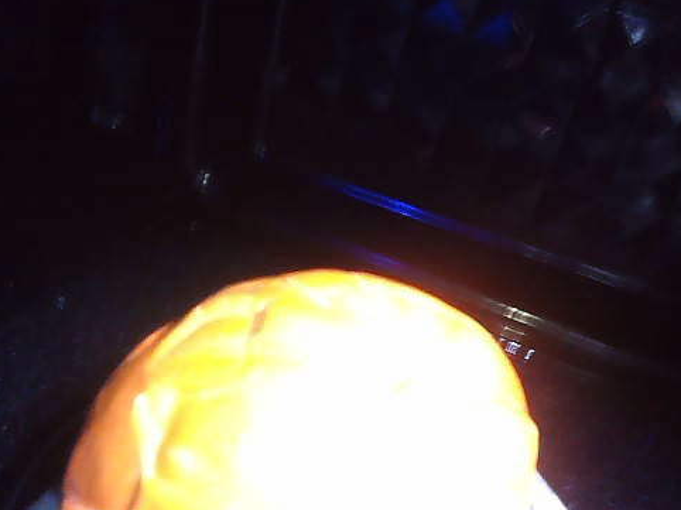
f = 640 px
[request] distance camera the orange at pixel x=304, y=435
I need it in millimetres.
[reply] In this image, the depth of the orange at pixel x=304, y=435 is roughly 80 millimetres.
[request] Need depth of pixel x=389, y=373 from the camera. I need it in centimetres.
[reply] The estimated depth of pixel x=389, y=373 from the camera is 9.0 centimetres.
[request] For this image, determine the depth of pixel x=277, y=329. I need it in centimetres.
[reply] The distance from the camera to pixel x=277, y=329 is 9.2 centimetres.
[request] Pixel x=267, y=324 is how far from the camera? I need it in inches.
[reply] The distance between the lens and pixel x=267, y=324 is 3.7 inches.
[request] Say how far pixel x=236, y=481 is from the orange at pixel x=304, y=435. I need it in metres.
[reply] The Euclidean distance from pixel x=236, y=481 to the orange at pixel x=304, y=435 measures 0.009 metres.
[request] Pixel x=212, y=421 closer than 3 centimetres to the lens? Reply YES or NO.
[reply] NO
